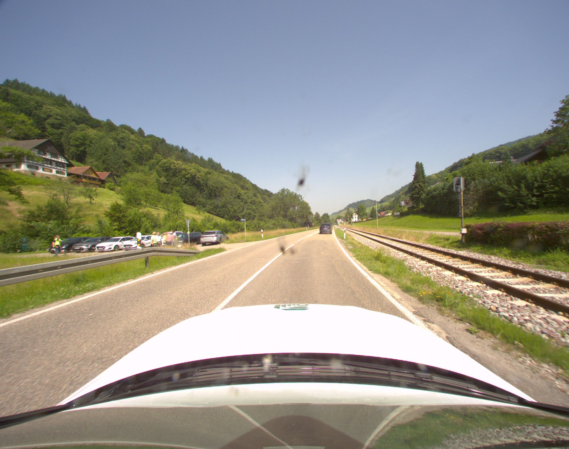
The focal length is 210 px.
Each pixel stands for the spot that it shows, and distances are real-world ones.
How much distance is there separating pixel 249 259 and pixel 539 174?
5279cm

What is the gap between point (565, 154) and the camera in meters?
35.8

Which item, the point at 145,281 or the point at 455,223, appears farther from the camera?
the point at 455,223

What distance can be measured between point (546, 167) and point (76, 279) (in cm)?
6006

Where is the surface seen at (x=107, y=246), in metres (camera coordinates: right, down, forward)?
(-18.60, 2.33, 21.81)

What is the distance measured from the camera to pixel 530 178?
121 ft

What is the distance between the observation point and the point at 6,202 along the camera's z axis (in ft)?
158

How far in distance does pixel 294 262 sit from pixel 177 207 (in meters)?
55.3

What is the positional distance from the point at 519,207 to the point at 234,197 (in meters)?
70.6

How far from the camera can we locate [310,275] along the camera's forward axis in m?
6.66

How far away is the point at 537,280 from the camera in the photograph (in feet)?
18.1

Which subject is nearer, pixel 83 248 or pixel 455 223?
pixel 83 248

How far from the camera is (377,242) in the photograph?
1791cm

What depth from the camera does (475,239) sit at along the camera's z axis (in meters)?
13.0

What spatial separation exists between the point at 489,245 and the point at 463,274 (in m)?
7.37

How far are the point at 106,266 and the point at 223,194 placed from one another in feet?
232

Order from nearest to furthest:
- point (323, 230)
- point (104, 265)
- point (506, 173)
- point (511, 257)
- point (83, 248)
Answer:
point (104, 265)
point (511, 257)
point (83, 248)
point (323, 230)
point (506, 173)

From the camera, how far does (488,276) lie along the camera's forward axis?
623 centimetres

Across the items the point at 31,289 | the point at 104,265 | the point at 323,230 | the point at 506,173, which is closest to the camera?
the point at 104,265

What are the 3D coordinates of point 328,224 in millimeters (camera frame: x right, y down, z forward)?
(5803, 236, 30922)

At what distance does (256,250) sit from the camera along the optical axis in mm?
13471

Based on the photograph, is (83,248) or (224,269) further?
(83,248)

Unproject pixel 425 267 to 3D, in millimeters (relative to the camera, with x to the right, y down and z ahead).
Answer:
(4782, 1532, 7417)
